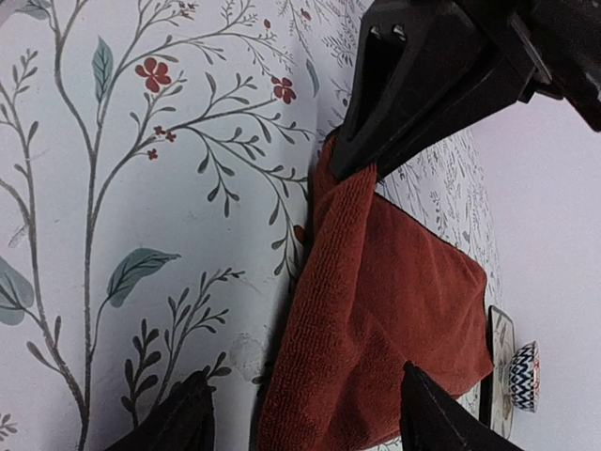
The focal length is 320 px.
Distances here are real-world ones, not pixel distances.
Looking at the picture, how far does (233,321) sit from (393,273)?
0.344 ft

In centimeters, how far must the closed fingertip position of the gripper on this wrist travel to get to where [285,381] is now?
1.3

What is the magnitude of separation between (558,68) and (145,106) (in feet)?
0.531

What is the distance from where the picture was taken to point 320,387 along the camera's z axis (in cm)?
10.4

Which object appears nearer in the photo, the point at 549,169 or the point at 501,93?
the point at 501,93

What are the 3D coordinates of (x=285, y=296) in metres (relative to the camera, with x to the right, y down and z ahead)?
(-0.007, 0.031, 0.133)

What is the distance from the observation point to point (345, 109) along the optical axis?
8.34 inches

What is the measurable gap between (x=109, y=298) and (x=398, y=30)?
138mm

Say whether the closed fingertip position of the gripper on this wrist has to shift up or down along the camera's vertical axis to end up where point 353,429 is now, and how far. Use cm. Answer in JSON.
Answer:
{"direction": "down", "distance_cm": 4.0}

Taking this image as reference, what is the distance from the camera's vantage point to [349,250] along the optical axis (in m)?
0.117

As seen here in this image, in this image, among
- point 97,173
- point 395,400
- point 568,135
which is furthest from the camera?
point 568,135

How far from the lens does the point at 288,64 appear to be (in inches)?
6.95

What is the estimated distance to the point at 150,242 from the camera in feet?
0.314

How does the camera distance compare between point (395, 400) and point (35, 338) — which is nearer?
point (35, 338)

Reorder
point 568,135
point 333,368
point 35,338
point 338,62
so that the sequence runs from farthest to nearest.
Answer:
point 568,135 → point 338,62 → point 333,368 → point 35,338

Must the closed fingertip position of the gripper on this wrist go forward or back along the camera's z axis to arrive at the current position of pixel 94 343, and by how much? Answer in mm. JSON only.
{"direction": "back", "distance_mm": 19}

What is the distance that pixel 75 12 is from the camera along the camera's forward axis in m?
0.084

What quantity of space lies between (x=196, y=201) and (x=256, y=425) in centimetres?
8.8

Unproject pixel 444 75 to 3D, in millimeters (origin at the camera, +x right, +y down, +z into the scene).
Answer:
(46, -48, 90)

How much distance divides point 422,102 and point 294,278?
0.089 m

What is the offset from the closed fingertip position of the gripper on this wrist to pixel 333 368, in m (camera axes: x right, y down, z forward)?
(0.010, 0.001, 0.015)

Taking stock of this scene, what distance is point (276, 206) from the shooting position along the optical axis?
0.466 feet

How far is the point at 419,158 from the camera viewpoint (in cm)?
30.3

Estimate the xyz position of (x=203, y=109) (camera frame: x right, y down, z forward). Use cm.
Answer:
(-4.1, -4.7, 12.3)

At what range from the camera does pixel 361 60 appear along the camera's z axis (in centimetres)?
12.3

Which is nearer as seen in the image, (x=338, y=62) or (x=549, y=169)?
(x=338, y=62)

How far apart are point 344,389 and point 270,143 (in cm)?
11.6
